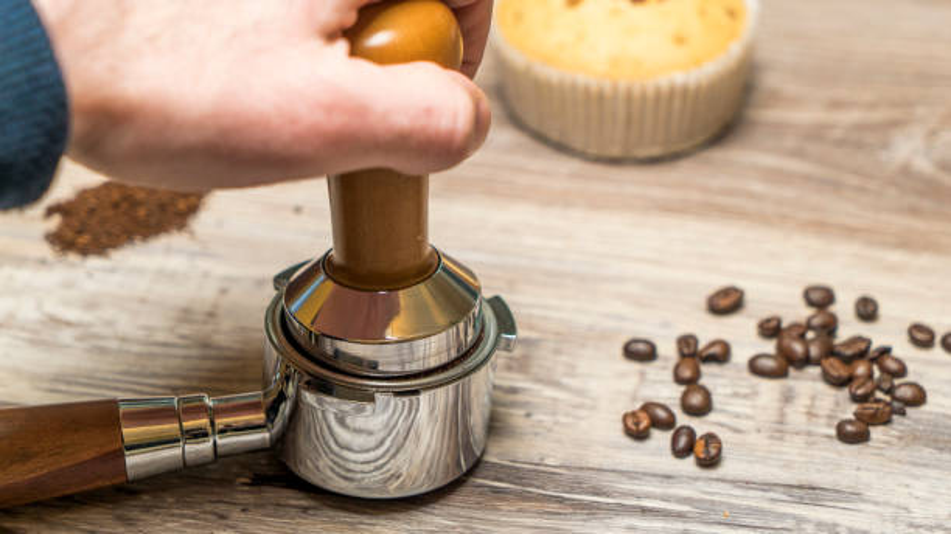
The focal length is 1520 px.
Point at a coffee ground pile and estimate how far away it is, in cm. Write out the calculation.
Location: (118, 218)
Opposite edges: (47, 233), (201, 202)
Apparent size = √((201 - 47)² + (233 - 202)²) = 157 px
True size ≈ 5.4 cm
Distance from the camera = focal length · true size / apparent size = 1520 · 5.4 / 157 = 52.3 cm
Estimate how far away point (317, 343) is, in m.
0.39
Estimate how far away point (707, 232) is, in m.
0.53
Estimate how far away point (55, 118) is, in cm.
32.3
